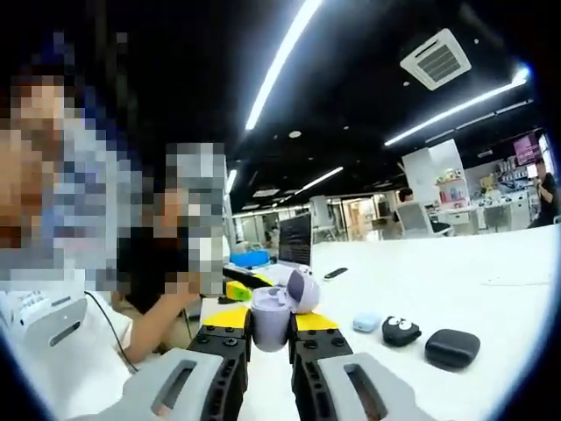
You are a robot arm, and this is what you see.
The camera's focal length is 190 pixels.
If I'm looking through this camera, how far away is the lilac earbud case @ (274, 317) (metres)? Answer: 0.09
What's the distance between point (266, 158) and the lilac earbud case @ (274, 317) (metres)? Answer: 4.07
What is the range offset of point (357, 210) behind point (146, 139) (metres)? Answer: 2.83
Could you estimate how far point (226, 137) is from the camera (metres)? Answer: 2.90
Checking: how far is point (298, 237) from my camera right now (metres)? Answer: 0.83
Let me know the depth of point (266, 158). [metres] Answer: 3.89
